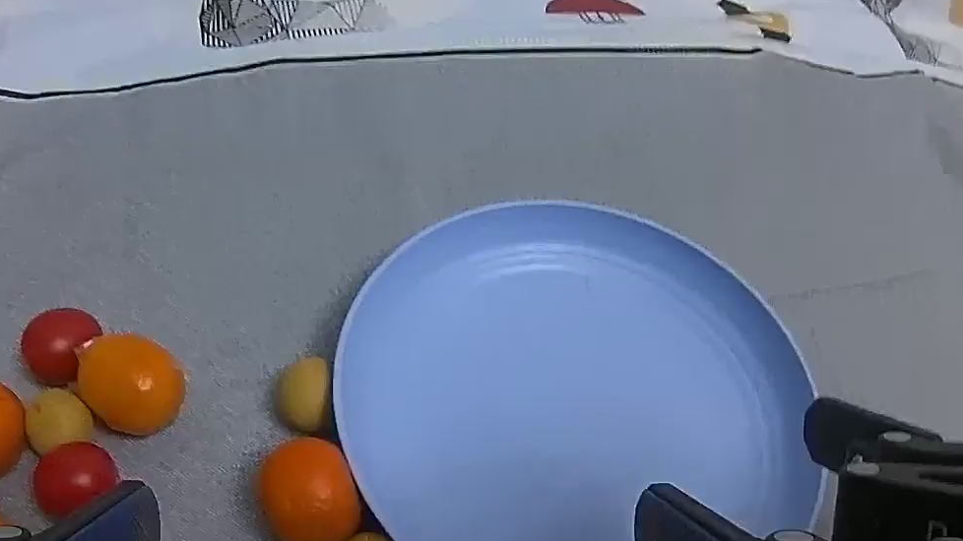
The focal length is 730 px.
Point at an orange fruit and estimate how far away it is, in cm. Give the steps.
Location: (309, 500)
Endpoints: (263, 511), (353, 481)
Span in the image = √((353 − 263)² + (511 − 481)²) = 95 px
Actual span ≈ 3.1 cm
Distance from the camera = focal length × actual span / span in the image = 730 × 3.1 / 95 = 23.8 cm
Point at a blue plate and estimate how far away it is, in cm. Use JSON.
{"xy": [533, 362], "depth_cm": 29.9}
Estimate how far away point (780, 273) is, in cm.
35.1
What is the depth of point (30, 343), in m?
0.260
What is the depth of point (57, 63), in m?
0.392
